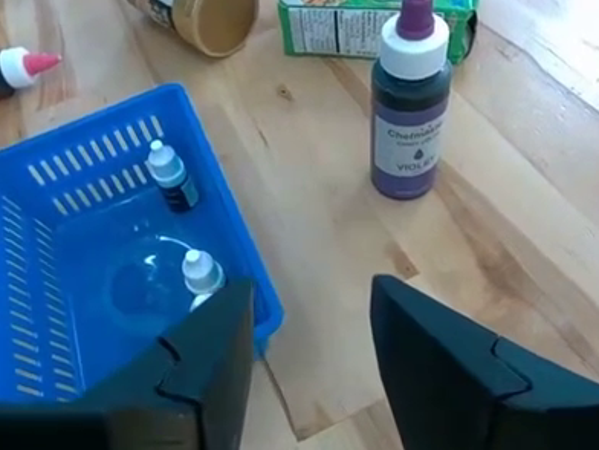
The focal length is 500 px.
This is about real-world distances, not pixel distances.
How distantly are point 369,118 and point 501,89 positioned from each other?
8.3 centimetres

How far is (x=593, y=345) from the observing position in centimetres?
22.0

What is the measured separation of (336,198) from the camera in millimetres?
279

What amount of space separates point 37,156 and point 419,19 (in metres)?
0.20

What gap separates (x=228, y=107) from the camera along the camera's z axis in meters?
0.33

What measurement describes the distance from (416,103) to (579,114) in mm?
135

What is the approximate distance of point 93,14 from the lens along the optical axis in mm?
413

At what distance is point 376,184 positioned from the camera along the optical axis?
0.894ft

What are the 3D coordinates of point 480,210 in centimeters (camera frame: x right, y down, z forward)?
(9.4, -0.8, 26.4)

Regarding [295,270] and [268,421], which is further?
[295,270]

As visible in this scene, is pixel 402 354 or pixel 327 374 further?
pixel 327 374

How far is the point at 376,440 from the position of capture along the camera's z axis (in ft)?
0.69

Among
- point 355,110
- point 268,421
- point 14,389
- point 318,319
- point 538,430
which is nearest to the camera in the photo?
point 538,430

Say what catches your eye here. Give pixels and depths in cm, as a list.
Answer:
- purple bottle [410, 98]: 21.3 cm
- blue tray [51, 297]: 24.6 cm

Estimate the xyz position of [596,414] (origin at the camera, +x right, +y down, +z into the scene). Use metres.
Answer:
(0.026, 0.017, 0.045)

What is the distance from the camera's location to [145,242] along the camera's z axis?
10.81 inches

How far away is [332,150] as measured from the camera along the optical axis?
298mm

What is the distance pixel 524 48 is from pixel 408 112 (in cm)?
15.8
